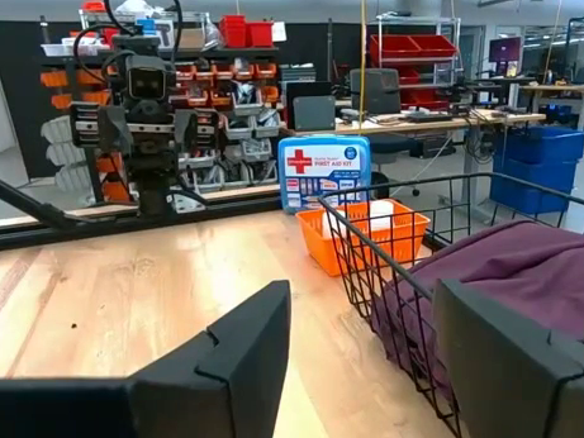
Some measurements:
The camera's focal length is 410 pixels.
Along the viewing direction, how far away is the surface at (74, 79) (m)? -> approximately 2.59 m
Can you tell if the surface at (531, 171) is closer to the camera than the surface at (75, 309)? (yes/no) -> no
I'd like to know which is nearer the camera: the surface at (6, 295) or the surface at (324, 100). -> the surface at (6, 295)
Between the surface at (74, 79) and the surface at (444, 323), what's the distance (m)? -> approximately 2.97 m
